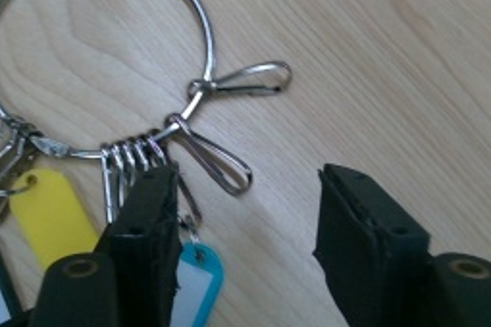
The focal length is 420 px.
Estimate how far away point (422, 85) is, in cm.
16.5
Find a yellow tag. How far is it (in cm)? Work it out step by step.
Pixel: (60, 235)
Edges: (23, 231), (77, 201)
Size in the image = √((77 − 23)² + (231 − 201)²) = 62 px
Real size ≈ 2.0 cm
Depth = focal length × real size ÷ size in the image = 420 × 2.0 ÷ 62 = 13.5 cm
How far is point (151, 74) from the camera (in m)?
0.159
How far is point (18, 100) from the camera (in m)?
0.154
